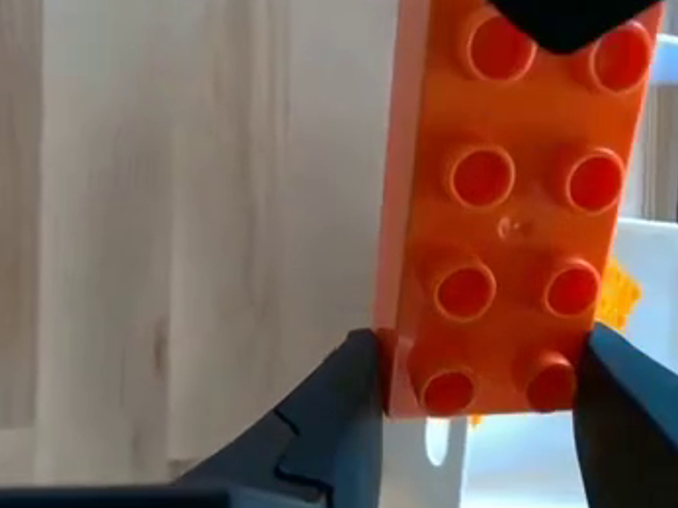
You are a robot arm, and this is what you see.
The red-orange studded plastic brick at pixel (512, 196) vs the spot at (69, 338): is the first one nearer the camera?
Yes

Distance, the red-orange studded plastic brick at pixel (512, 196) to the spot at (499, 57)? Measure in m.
0.018

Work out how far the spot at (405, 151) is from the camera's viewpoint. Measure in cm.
8.5

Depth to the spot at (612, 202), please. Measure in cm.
8.2

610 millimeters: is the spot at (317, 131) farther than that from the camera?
No

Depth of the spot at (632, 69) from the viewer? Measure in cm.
7.7

